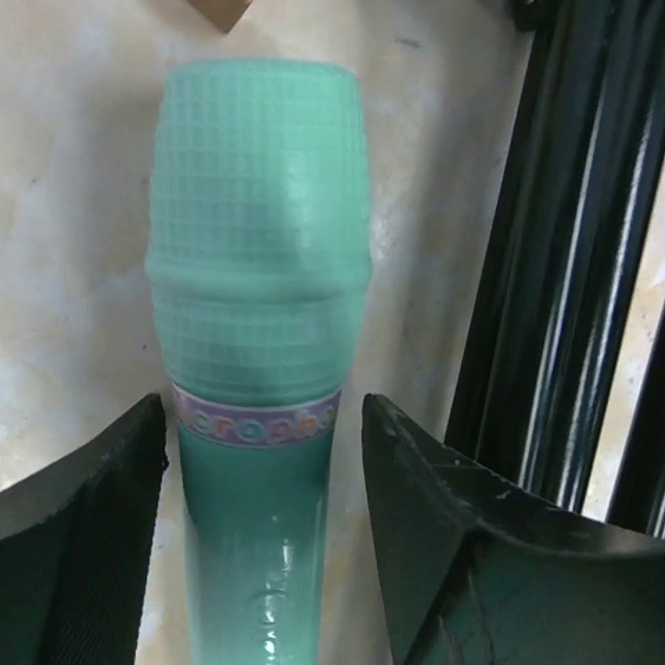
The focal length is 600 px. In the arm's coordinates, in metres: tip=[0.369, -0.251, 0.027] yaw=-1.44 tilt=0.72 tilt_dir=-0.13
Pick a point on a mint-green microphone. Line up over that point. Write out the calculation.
Mint-green microphone: pixel (256, 263)
Where the gripper would land: (264, 410)
Offset right in the image ≈ -0.009 m
Offset up in the image ≈ 0.039 m
Image right, in the arm's axes = (cos(yaw), sin(yaw)) = (cos(-1.44), sin(-1.44)) = (0.130, -0.991)
Image up, in the arm's axes = (-sin(yaw), cos(yaw)) = (0.991, 0.130)
Move = offset right × image right + offset up × image up = -0.009 × (0.130, -0.991) + 0.039 × (0.991, 0.130) = (0.037, 0.014) m
Target = tip + move = (0.369, -0.251) + (0.037, 0.014) = (0.406, -0.237) m
Distance to move = √(0.037² + 0.014²) = 0.040 m
Lined up before the move (within 0.02 m)? 0.040 ≥ 0.02, so no
